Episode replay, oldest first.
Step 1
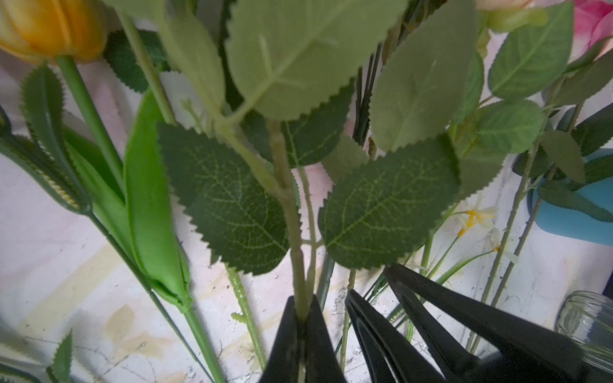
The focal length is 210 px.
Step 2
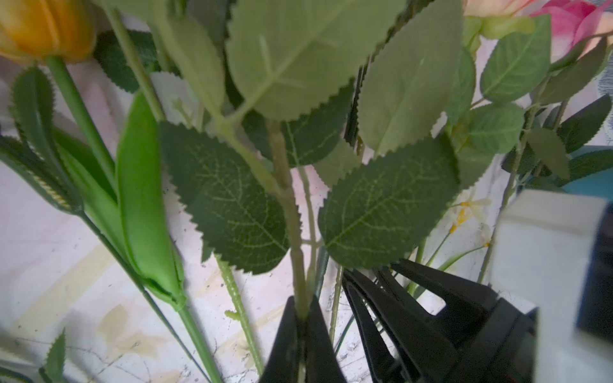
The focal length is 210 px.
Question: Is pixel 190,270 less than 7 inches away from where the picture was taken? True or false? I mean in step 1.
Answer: true

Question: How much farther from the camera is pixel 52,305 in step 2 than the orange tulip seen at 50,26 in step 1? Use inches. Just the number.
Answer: 1.4

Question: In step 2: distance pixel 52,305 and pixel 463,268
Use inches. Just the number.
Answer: 13.2

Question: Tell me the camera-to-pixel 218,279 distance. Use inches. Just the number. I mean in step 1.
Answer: 5.2

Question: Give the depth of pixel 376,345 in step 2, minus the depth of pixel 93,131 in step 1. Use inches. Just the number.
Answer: 2.2

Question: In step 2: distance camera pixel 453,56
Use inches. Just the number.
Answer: 3.9

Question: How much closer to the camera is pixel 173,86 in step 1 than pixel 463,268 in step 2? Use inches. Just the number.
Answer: 6.3

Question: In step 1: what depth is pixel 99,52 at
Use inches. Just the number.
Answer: 3.4

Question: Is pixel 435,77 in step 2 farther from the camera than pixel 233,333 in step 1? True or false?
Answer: false

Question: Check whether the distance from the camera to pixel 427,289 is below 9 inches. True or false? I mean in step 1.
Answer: true

